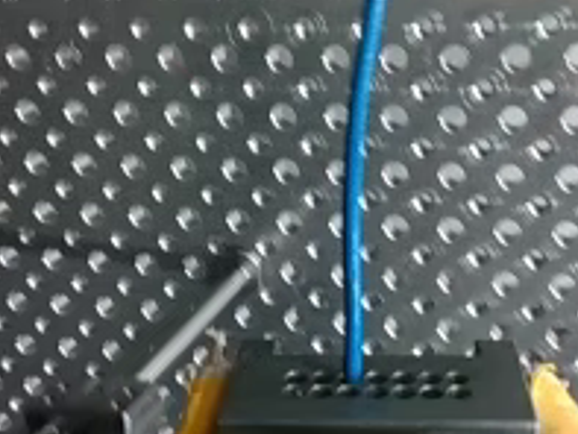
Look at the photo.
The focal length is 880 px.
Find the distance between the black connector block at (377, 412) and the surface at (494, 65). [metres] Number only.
0.201

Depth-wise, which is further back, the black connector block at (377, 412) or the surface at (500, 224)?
surface at (500, 224)

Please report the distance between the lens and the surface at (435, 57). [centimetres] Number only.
29.3

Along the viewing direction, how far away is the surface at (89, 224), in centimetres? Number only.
35.5

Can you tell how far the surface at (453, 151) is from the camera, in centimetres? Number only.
30.1

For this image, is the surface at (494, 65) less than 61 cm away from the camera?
Yes

